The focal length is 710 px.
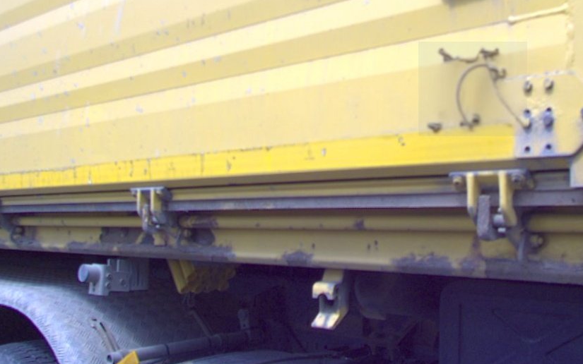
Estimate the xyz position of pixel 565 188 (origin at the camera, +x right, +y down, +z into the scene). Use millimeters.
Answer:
(441, 10, 1107)

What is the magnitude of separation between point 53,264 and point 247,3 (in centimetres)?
189

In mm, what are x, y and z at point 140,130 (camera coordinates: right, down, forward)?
(-422, -140, 2029)

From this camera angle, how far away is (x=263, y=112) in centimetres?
189

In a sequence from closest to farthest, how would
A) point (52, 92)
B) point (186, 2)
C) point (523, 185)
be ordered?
1. point (523, 185)
2. point (186, 2)
3. point (52, 92)

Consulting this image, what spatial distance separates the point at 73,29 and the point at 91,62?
4.8 inches

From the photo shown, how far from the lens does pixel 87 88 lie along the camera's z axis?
1752 mm

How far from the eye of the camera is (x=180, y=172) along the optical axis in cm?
197

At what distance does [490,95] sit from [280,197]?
506 mm

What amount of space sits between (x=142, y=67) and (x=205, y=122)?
0.24 m

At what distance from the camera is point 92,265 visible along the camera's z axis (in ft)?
9.05

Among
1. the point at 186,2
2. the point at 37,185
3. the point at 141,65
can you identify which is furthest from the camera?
the point at 37,185

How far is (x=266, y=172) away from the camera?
1573 millimetres

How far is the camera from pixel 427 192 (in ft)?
4.34

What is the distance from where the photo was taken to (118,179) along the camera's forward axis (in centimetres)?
201

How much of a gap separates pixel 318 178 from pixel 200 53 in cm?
66

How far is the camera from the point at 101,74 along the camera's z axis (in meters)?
1.71

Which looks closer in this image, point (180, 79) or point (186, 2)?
point (186, 2)

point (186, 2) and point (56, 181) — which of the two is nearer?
point (186, 2)

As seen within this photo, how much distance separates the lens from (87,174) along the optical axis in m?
2.32

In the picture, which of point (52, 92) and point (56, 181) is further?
point (56, 181)

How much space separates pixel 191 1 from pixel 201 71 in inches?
11.1

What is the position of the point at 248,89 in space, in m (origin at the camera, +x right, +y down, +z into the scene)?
(-0.12, -0.24, 1.94)
